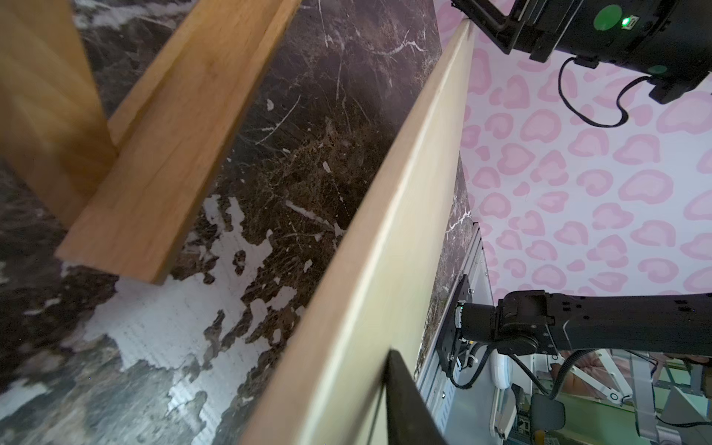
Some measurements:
### When you look at this photo, can you tell me which of the two, the surface at (363, 56) or the surface at (511, 366), is positioned farther away from the camera that took it?
The surface at (511, 366).

### From where this photo was taken, how far away is the surface at (263, 205)?
178mm.

### The surface at (558, 137) further away than the surface at (215, 377)? Reply YES or NO.
YES.

### For this image, is the camera closer to the surface at (625, 33) or not, when compared with the surface at (213, 397)? Reply YES or NO.
NO.

### how far between the surface at (511, 366) and the surface at (213, 397)
762mm.

### So how far is the surface at (363, 56) from the surface at (625, 33)?
223mm.

